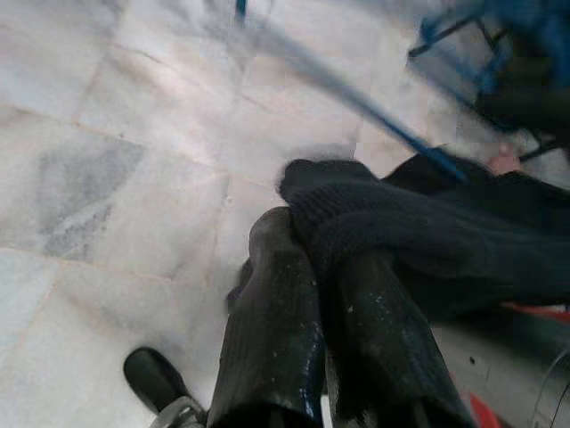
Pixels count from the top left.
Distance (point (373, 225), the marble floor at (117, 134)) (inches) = 27
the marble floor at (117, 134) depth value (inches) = 26
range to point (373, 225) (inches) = 3
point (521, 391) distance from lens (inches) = 9
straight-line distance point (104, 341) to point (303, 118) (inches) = 24
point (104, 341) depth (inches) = 24
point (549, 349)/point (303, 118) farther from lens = point (303, 118)
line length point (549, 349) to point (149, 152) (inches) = 26
